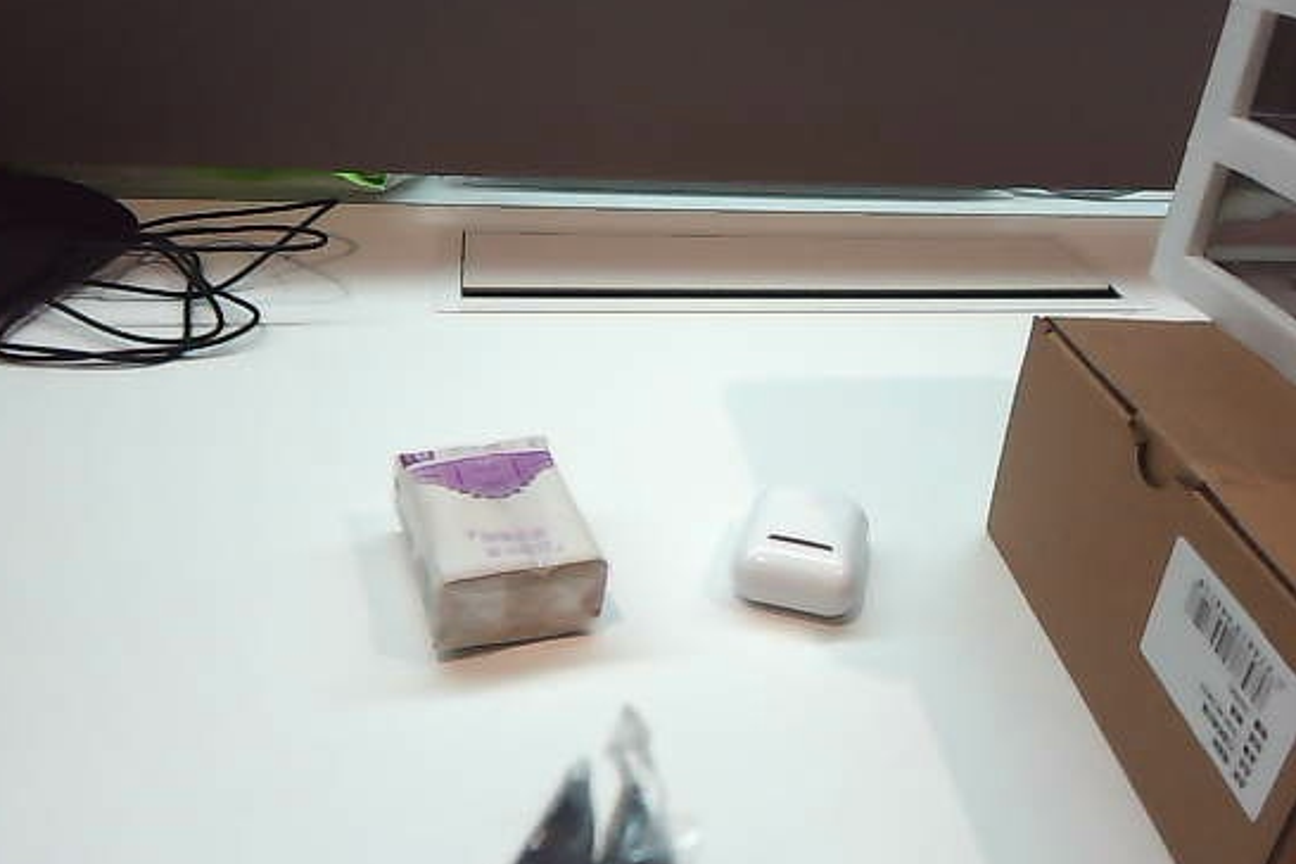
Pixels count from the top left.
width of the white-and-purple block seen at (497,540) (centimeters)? The white-and-purple block seen at (497,540): about 5.5cm.
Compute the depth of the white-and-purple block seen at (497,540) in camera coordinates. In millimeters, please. The depth is 335mm.
